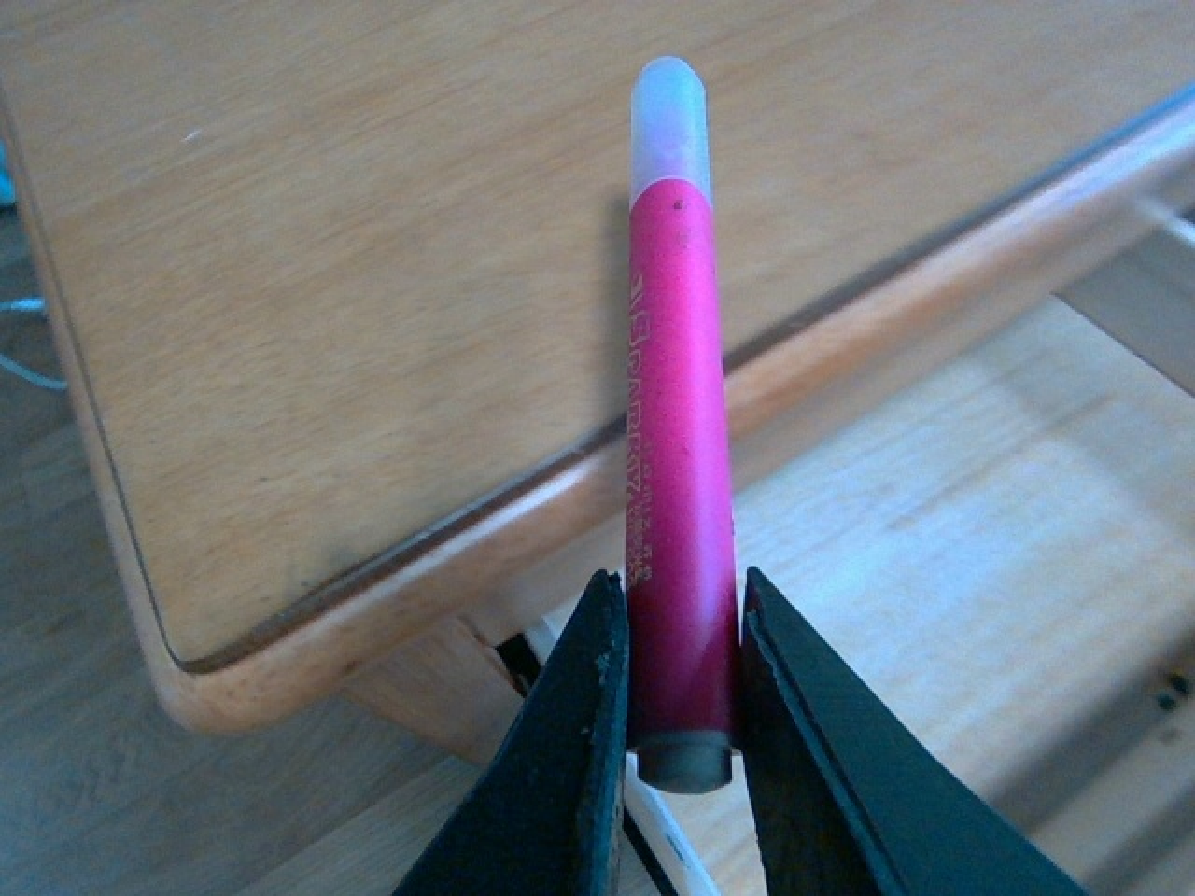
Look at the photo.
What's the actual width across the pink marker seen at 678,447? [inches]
0.6 in
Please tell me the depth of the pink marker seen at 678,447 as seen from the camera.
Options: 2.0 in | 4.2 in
4.2 in
